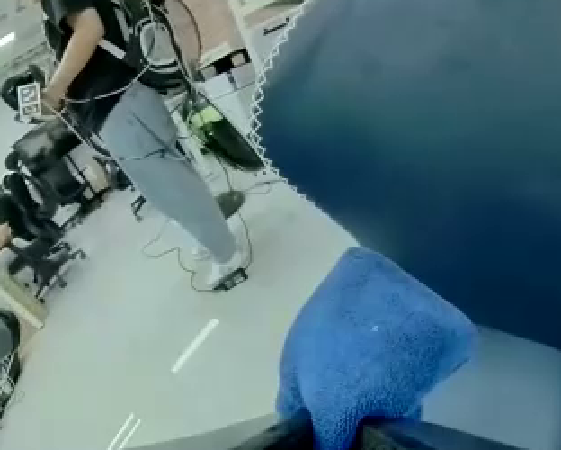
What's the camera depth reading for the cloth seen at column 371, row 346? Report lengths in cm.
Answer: about 9.5 cm
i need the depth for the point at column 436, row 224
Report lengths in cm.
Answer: about 19.3 cm
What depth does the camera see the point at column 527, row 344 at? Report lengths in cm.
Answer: about 17.4 cm
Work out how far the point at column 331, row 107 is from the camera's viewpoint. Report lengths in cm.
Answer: about 19.3 cm
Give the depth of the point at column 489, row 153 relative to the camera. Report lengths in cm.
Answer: about 14.2 cm
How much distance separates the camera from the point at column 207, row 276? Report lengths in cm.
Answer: about 126.6 cm
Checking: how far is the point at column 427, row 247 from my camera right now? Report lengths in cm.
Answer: about 21.2 cm
